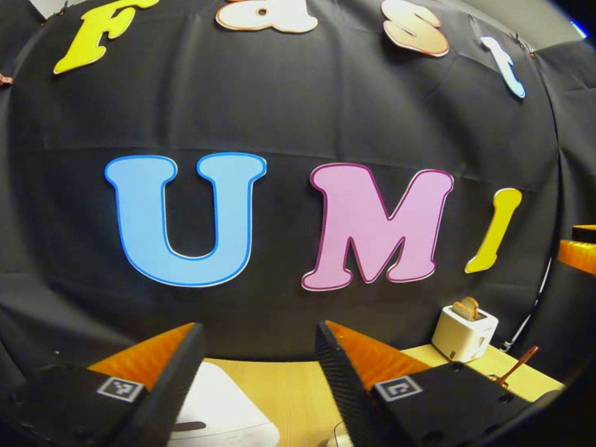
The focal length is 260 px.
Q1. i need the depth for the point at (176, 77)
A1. Estimated at 40.9 cm.

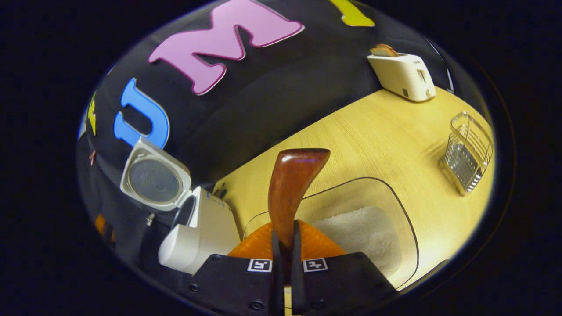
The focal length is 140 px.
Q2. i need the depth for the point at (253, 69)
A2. Estimated at 28.3 cm.

